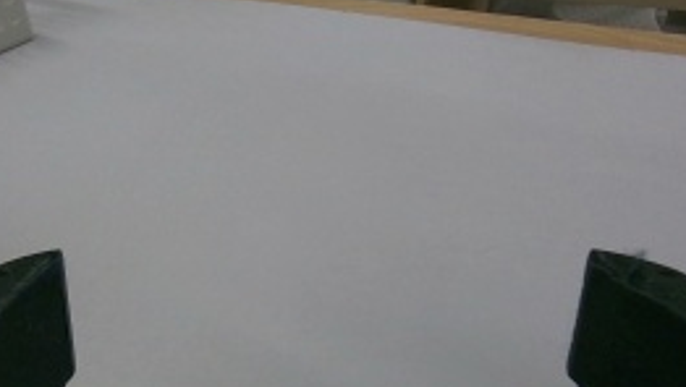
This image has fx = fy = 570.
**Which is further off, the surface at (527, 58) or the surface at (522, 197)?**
The surface at (527, 58)

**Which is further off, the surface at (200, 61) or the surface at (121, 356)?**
The surface at (200, 61)

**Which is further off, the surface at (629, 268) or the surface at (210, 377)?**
The surface at (210, 377)

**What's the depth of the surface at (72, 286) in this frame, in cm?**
20.7 centimetres

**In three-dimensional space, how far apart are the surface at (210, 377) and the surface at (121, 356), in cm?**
3.3 centimetres

